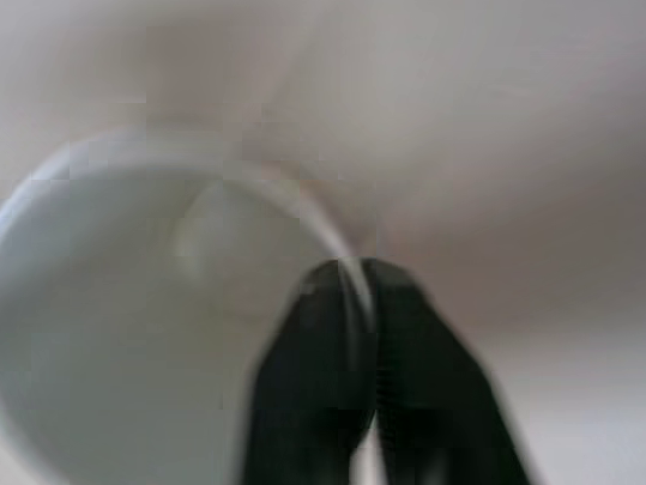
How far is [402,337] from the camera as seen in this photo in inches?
2.72

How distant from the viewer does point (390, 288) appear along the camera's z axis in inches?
3.04

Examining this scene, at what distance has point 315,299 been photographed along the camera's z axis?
0.075 meters

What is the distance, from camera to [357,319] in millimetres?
74

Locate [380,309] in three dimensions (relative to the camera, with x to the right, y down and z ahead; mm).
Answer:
(9, 10, 74)

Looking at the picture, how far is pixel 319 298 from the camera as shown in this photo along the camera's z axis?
76mm

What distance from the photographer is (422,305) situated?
7.4 cm

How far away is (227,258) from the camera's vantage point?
0.134m

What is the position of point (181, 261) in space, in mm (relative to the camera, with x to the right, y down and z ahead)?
(-40, 5, 133)

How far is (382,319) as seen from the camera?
7.2 centimetres

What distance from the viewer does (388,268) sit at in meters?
0.083

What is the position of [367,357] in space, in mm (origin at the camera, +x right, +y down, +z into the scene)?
(7, 17, 72)
